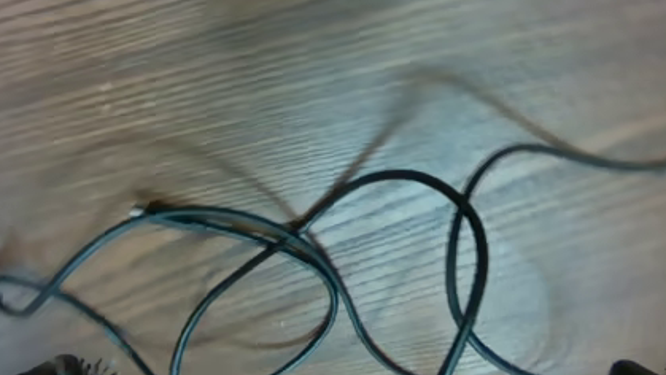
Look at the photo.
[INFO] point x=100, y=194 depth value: 26.6 cm.
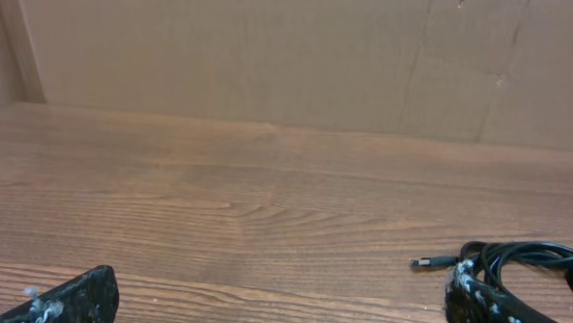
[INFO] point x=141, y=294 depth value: 28.8 cm.
